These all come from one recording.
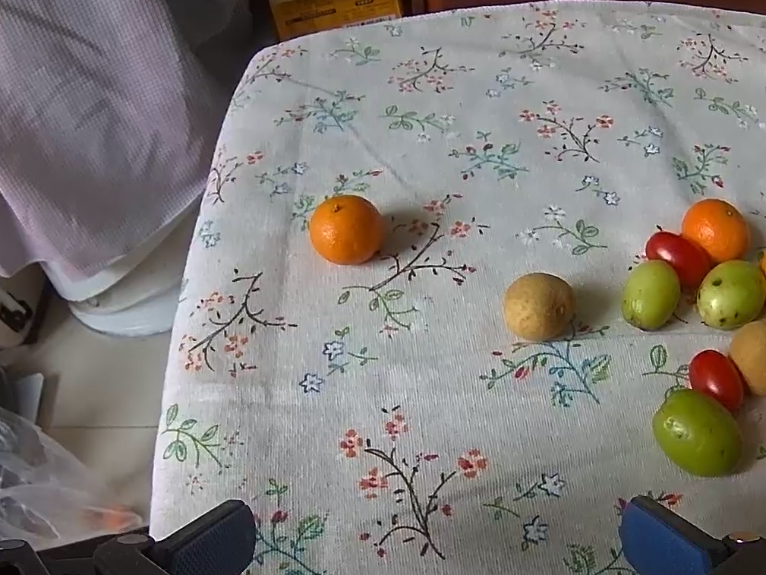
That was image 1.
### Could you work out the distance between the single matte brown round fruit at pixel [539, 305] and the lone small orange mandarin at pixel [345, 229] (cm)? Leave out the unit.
9

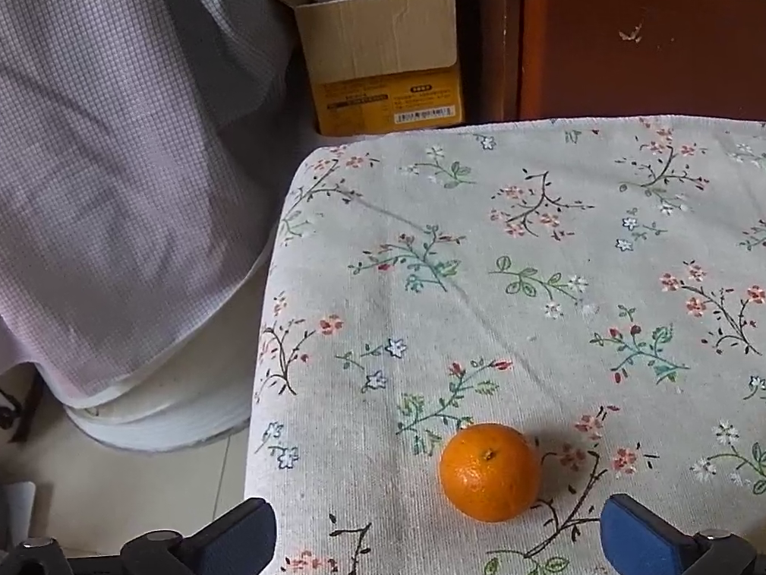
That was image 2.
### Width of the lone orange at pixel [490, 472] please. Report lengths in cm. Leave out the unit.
3

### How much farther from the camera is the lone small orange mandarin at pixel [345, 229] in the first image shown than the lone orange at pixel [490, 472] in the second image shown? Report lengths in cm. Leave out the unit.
6

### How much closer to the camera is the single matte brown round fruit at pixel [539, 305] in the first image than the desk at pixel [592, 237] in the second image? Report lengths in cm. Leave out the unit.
6

